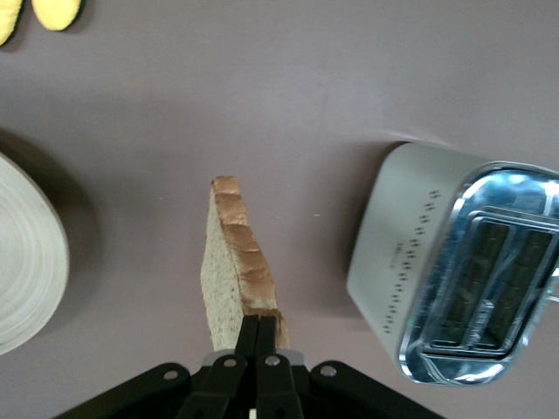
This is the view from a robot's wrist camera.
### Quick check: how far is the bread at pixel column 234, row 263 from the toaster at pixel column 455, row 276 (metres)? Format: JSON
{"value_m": 0.247}

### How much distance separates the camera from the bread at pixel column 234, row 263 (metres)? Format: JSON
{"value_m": 0.172}

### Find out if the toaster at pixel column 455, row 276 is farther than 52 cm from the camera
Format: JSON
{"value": false}

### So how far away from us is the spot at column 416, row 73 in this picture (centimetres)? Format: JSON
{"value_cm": 43.5}

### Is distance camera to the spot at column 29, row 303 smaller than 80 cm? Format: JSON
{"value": true}

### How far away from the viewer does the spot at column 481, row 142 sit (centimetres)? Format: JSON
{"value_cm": 48.1}

